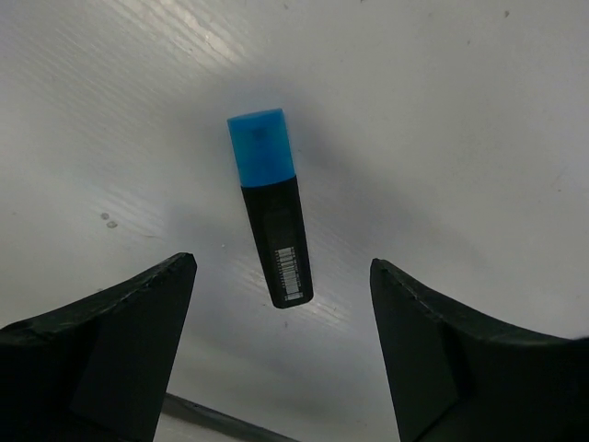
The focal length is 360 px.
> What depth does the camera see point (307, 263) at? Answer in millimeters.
196 millimeters
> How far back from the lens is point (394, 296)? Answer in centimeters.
11.1 centimeters
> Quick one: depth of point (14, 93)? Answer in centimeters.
15.2 centimeters
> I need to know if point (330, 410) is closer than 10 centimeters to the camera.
no
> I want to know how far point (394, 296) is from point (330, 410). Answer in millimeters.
174 millimeters
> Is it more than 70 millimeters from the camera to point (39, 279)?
yes
